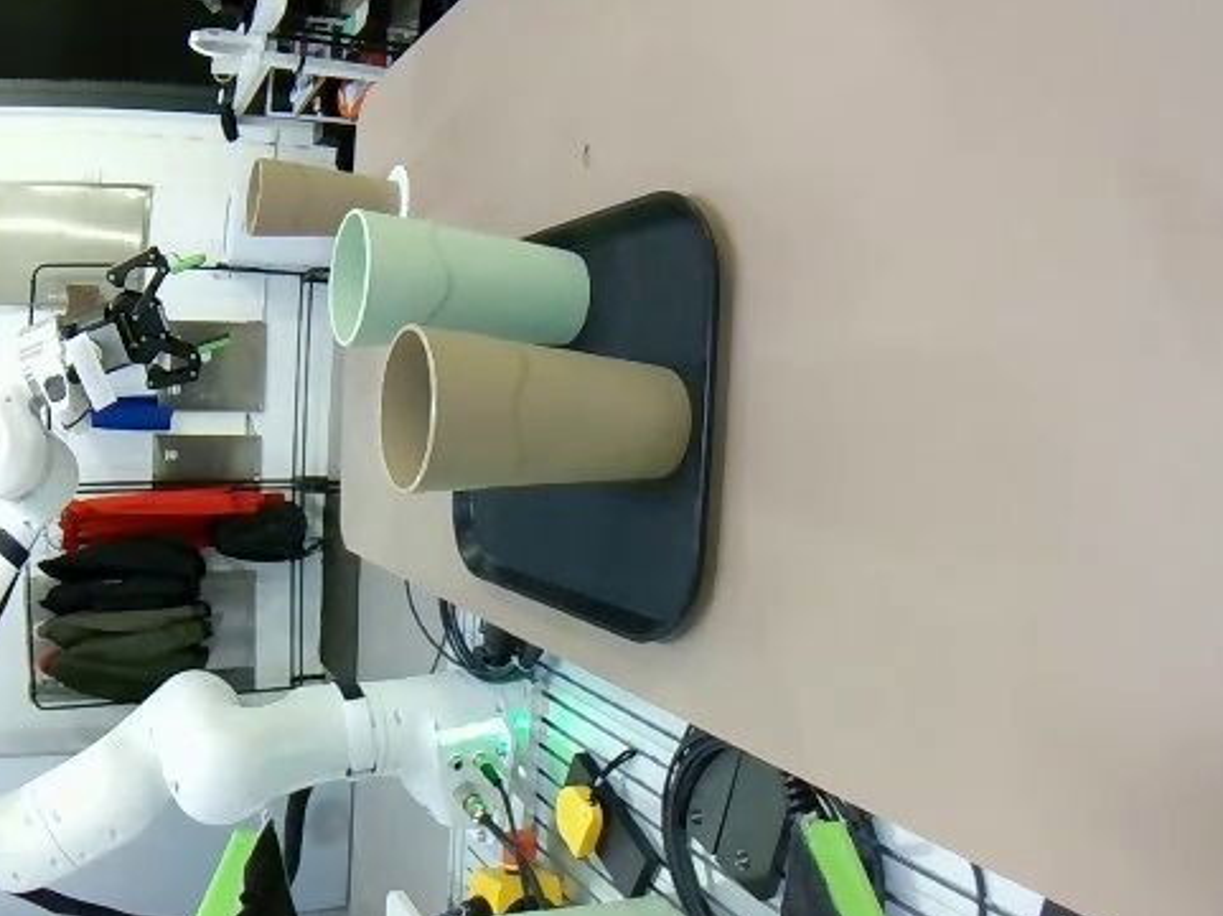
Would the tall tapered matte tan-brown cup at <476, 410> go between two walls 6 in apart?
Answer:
yes
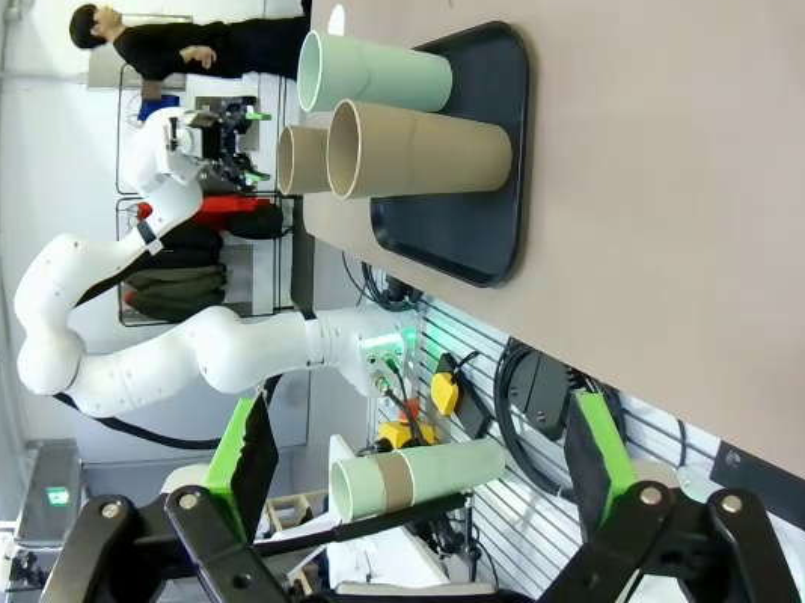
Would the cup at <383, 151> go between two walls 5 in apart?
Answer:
yes
